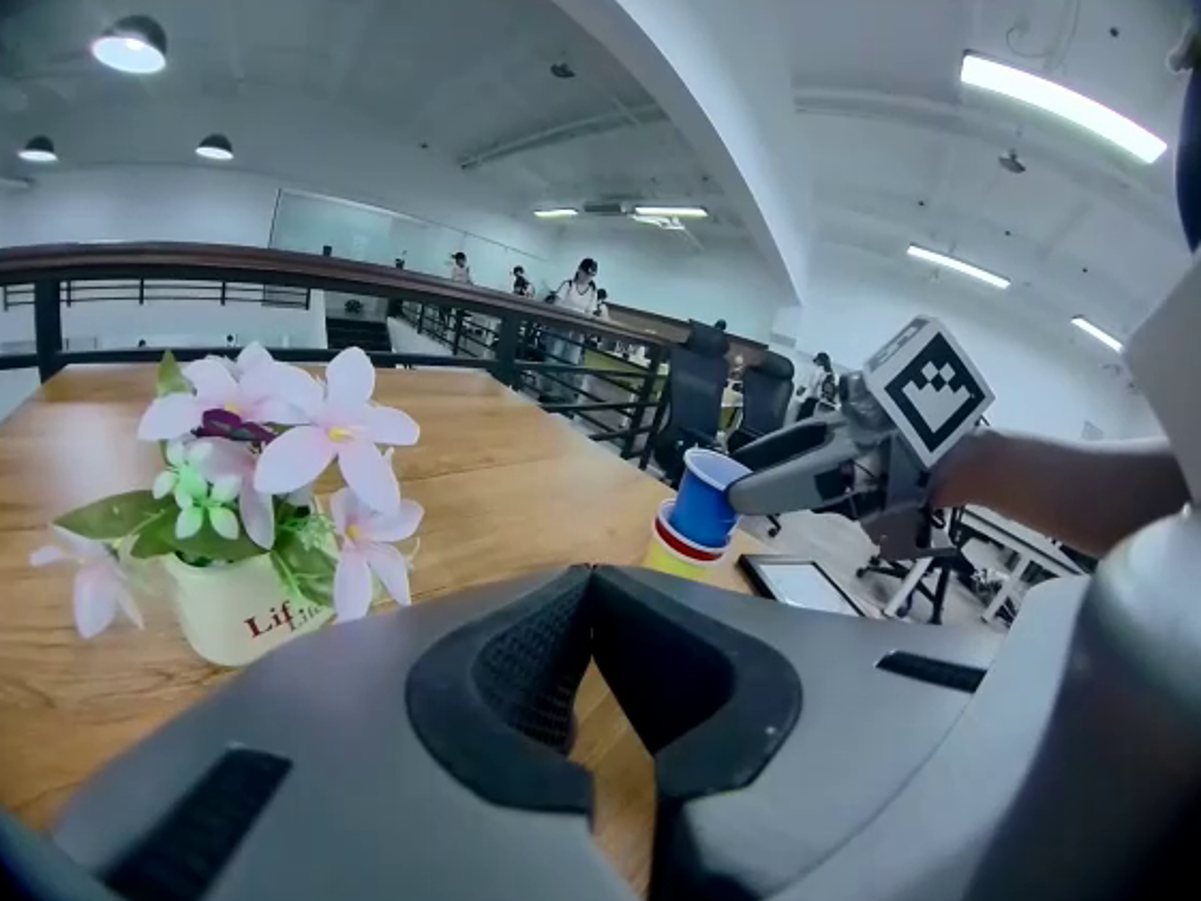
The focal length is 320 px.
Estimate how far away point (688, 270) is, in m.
5.261
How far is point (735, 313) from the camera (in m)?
5.033
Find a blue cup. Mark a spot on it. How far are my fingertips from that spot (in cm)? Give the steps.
Where the fingertips would meet: pixel (609, 562), depth ≈ 11.0 cm
Blue cup: pixel (701, 516), depth ≈ 24.3 cm
Forward = object depth - fingertip depth = 24.3 - 11.0 = 13.3 cm
Right of the fingertips ≈ 8.2 cm
Down from the fingertips ≈ 2.9 cm
Distance = √(forward² + right² + down²) = √(13.3² + 8.2² + 2.9²) = 15.9 cm
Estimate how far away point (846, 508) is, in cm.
19.1
